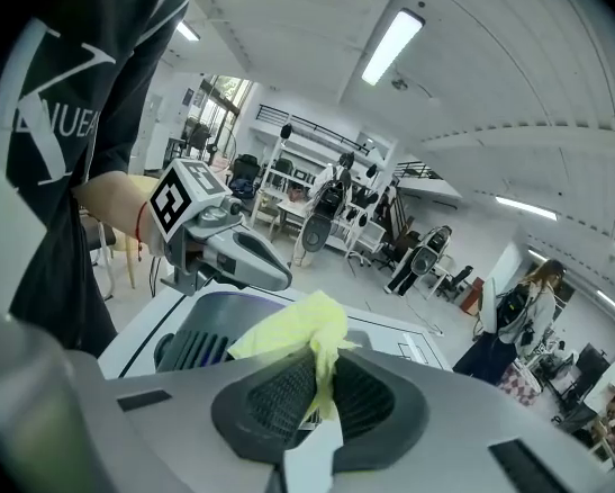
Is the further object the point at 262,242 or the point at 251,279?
the point at 262,242

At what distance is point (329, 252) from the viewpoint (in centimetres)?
342.5

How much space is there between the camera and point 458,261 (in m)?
3.949

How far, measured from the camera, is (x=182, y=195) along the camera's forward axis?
0.155 meters

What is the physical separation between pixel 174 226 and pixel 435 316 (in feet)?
12.121

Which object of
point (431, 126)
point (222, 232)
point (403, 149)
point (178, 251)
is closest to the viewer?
point (178, 251)

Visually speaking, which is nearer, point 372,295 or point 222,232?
point 222,232

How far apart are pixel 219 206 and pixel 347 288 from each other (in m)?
2.367

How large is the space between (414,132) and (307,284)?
11.757ft

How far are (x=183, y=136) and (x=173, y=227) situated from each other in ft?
23.135

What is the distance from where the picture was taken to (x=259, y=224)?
3.160 meters

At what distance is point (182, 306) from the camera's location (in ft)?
0.963

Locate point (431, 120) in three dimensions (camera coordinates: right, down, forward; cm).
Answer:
(199.2, -216.4, 208.2)

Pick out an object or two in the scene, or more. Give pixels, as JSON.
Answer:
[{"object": "cloth", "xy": [292, 324]}, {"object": "fan", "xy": [204, 337]}]

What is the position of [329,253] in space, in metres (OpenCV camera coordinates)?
(0.448, 0.145, 3.356)

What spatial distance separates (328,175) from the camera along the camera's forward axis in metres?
1.851

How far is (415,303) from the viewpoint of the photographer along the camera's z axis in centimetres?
273.1

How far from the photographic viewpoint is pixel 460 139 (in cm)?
186.2
